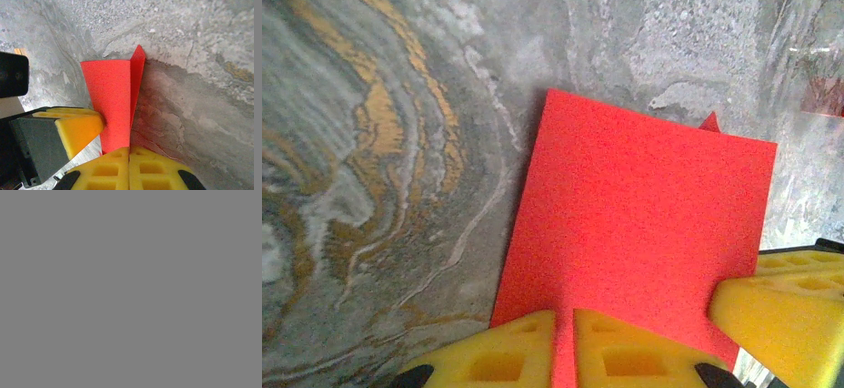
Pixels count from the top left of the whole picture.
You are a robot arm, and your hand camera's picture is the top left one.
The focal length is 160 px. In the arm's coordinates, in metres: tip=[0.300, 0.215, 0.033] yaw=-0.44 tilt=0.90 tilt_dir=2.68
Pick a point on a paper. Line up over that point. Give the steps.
Paper: pixel (113, 98)
Going straight down, the gripper lands at: (151, 140)
Error right in the image ≈ -0.038 m
Error up in the image ≈ 0.018 m
Image right, in the arm's axes = (cos(yaw), sin(yaw)) = (cos(-0.44), sin(-0.44)) = (0.905, -0.426)
Image up, in the arm's axes = (-sin(yaw), cos(yaw)) = (0.426, 0.905)
Move = error right × image right + error up × image up = -0.038 × (0.905, -0.426) + 0.018 × (0.426, 0.905) = (-0.027, 0.032) m
New position = tip + move = (0.300, 0.215) + (-0.027, 0.032) = (0.273, 0.247) m
Distance to move = √((-0.027)² + 0.032²) = 0.042 m
Lined up before moving (within 0.02 m)? 0.042 ≥ 0.02, so no
